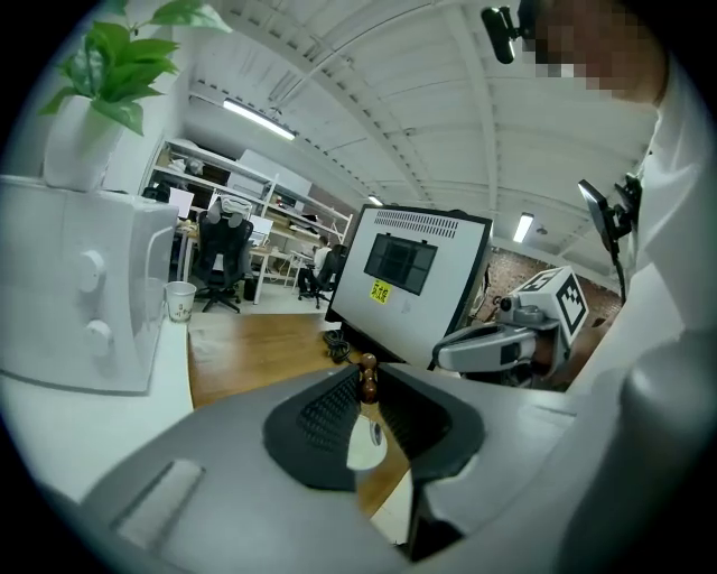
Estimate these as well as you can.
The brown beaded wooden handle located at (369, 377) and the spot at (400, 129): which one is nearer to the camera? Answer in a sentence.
The brown beaded wooden handle located at (369, 377) is in front.
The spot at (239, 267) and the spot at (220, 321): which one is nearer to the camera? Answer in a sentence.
The spot at (220, 321) is in front.
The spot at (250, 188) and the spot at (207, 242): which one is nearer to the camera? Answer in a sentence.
The spot at (207, 242) is in front.
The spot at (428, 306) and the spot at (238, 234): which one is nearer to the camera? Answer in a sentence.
The spot at (428, 306) is in front.
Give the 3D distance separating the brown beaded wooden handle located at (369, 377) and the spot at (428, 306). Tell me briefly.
About 0.34m apart.
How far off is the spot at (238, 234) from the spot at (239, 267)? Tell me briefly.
0.35m or so.
